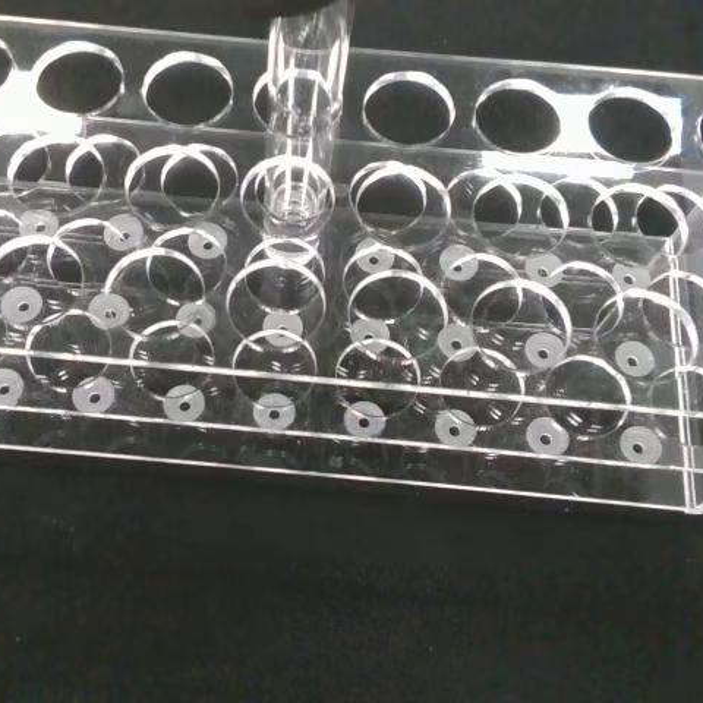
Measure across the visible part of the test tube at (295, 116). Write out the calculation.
Real size ≈ 1.5 cm
Endpoints: (270, 113), (338, 121)
Apparent size = √((338 − 270)² + (121 − 113)²) = 68 px
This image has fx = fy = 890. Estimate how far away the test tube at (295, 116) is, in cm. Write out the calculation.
Depth = focal length × real size ÷ apparent size = 890 × 1.5 ÷ 68 = 19.6 cm
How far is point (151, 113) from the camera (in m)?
0.19
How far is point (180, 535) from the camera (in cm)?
22.7
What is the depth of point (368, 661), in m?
0.22
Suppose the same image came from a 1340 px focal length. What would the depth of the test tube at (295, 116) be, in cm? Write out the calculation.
Depth = focal length × real size ÷ apparent size = 1340 × 1.5 ÷ 68 = 29.6 cm
